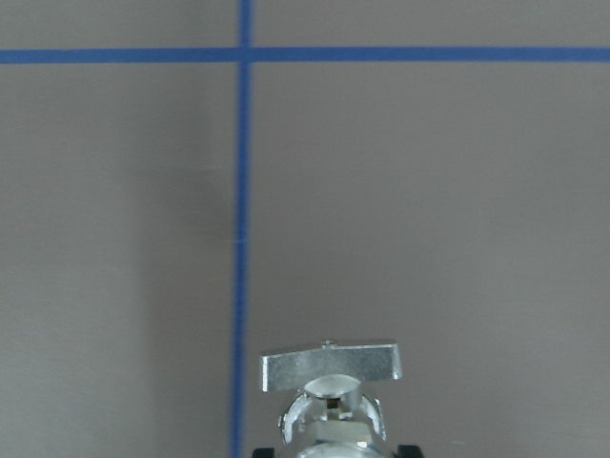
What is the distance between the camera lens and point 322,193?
0.337m

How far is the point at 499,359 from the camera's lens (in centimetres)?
35.0

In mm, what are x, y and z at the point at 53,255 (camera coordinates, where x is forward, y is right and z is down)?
(353, -201, 19)

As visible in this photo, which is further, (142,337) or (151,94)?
(142,337)

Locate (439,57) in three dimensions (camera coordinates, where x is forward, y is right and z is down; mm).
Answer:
(320, 97, -125)

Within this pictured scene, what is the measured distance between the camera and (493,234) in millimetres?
337

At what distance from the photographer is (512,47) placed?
1.038ft

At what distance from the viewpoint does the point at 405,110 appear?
326 mm

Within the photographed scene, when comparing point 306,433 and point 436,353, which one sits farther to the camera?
point 436,353

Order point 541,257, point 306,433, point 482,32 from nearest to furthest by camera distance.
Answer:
point 306,433 < point 482,32 < point 541,257

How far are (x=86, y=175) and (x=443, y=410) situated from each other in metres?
0.340

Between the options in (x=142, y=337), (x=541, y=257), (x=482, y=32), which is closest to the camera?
(x=482, y=32)

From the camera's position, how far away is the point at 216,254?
0.347 metres

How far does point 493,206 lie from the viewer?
33.3 centimetres

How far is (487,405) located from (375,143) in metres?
0.228

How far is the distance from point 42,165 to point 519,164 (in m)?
0.364

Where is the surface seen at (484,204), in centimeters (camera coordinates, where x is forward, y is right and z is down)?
(33.3, 13.5, -2.0)

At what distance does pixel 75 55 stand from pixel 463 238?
323 millimetres

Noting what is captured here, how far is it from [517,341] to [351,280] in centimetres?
13.9

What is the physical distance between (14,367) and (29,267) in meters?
0.089

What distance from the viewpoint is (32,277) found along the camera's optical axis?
357 millimetres

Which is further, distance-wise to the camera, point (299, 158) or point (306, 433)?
point (299, 158)

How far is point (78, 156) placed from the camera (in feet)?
1.119
